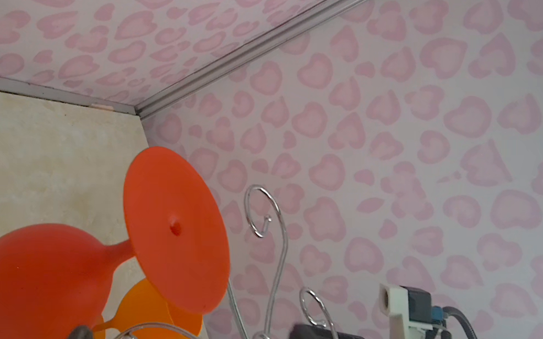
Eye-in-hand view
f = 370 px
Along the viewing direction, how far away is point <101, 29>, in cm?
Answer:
Roughly 50.9 centimeters.
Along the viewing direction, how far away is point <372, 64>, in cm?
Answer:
Roughly 79.9 centimeters.
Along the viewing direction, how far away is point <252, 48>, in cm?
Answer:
Roughly 81.2 centimeters.
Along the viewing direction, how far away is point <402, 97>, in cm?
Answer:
Roughly 79.5 centimeters.
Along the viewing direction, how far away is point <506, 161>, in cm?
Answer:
Roughly 77.5 centimeters.
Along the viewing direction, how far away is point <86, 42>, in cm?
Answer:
Roughly 51.8 centimeters.
